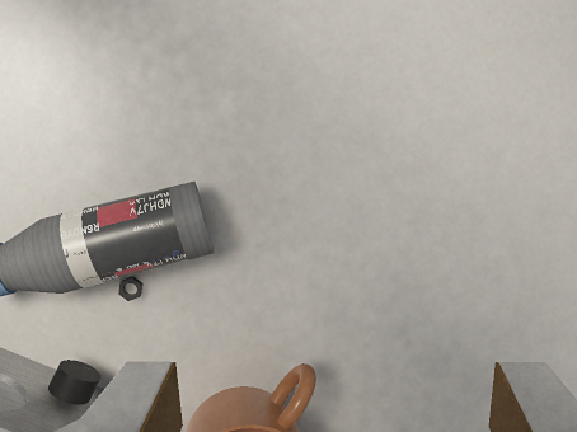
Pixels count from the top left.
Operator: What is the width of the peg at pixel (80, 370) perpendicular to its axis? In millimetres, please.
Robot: 25 mm
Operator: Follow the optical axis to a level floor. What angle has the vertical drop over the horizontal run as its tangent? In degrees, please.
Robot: 82°
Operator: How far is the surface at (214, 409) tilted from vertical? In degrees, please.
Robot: 4°
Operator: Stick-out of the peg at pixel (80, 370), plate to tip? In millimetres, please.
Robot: 15 mm
